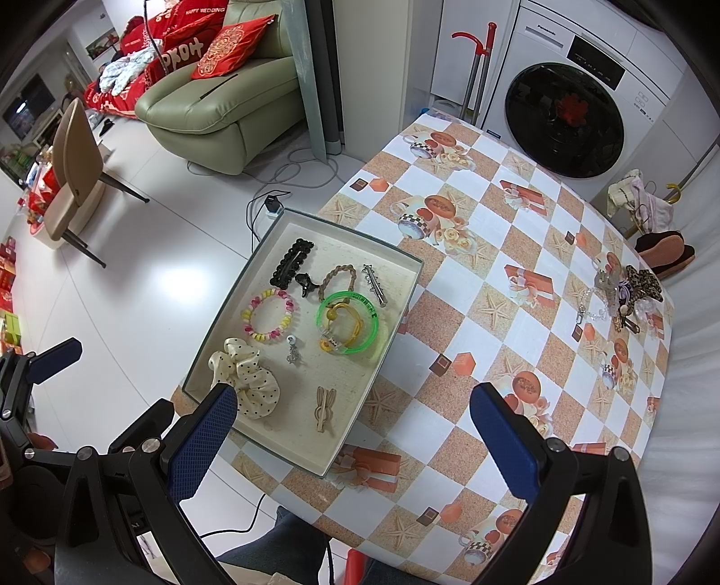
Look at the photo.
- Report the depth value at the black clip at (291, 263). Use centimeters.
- About 37.1 centimetres.
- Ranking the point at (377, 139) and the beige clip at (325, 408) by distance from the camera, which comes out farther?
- The point at (377, 139).
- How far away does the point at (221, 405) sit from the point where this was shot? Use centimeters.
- About 9.5 centimetres.
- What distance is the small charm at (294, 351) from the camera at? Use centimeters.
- About 34.1 centimetres.
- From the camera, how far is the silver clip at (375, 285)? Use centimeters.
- About 36.3 centimetres.
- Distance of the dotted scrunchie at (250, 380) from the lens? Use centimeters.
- About 30.5 centimetres.
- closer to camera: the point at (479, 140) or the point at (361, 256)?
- The point at (361, 256).
